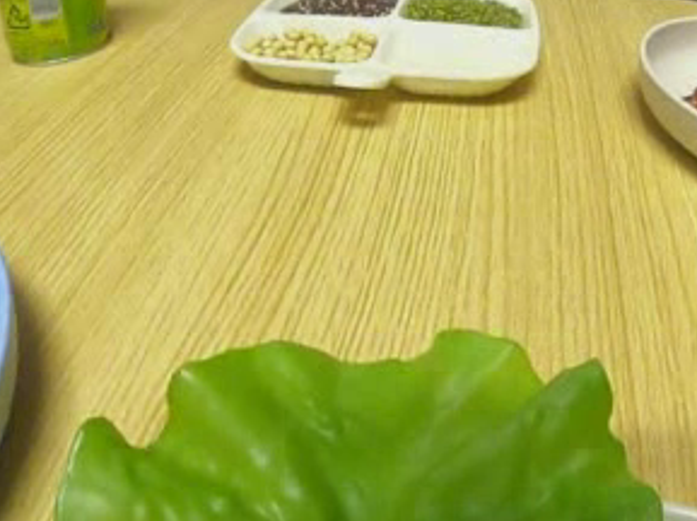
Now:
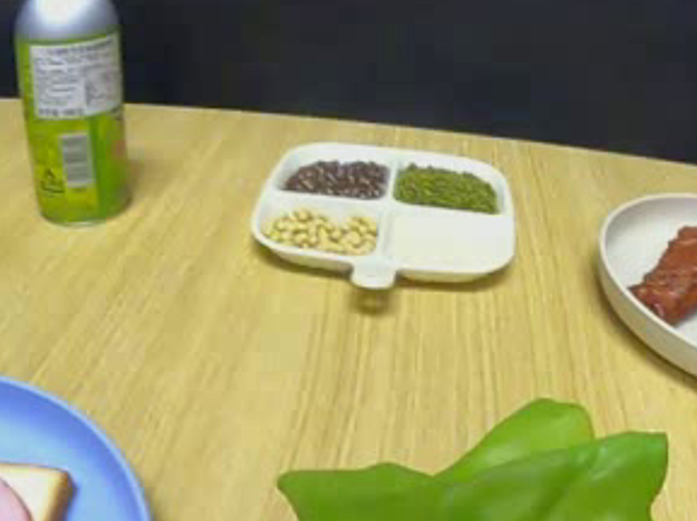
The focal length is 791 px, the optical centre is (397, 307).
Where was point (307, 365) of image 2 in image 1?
[275, 177]
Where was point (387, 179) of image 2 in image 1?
[396, 4]
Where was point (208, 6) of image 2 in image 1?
out of view
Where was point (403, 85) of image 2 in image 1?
out of view
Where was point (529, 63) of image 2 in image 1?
out of view
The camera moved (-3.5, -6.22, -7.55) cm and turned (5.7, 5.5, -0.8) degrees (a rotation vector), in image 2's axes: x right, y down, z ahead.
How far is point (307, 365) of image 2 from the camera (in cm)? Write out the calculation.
Same point in image 1: (275, 177)
Lens distortion: too large to triangulate
Depth ≈ 38.9 cm
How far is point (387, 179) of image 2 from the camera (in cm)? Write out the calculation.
Same point in image 1: (396, 4)
Lens distortion: too large to triangulate
Depth ≈ 54.1 cm
